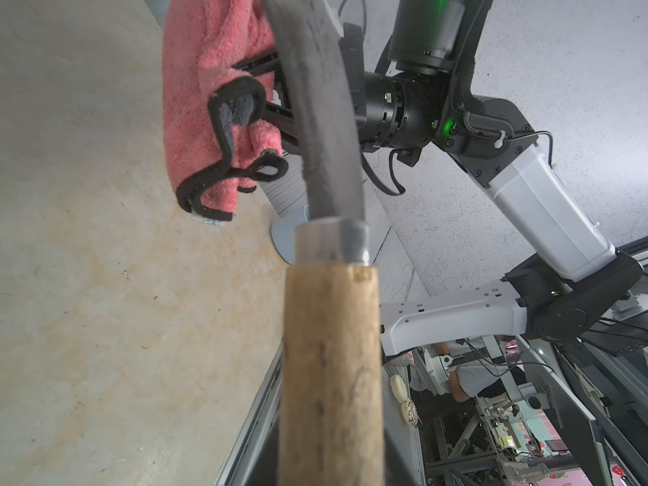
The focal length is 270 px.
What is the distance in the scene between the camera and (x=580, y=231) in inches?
11.61

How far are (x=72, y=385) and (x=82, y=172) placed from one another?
7.59 inches

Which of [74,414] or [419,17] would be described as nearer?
[74,414]

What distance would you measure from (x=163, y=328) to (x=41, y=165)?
0.176 meters

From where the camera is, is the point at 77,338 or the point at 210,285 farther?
the point at 210,285

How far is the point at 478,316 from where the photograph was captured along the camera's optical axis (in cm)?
38.5

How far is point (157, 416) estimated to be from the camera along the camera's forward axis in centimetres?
23.8

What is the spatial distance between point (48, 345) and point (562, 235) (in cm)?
48.3

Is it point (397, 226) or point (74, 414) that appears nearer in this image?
point (74, 414)

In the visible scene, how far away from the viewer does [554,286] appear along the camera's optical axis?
0.353m

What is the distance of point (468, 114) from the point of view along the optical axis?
251mm

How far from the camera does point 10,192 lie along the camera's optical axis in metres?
0.215

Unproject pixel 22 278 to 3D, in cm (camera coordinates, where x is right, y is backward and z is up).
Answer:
(-22.8, -20.0, -2.5)

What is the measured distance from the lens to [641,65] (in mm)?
493

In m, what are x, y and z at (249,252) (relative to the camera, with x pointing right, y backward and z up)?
(-0.130, -0.474, -0.018)

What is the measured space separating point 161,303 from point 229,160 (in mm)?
203

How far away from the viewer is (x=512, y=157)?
0.266 m
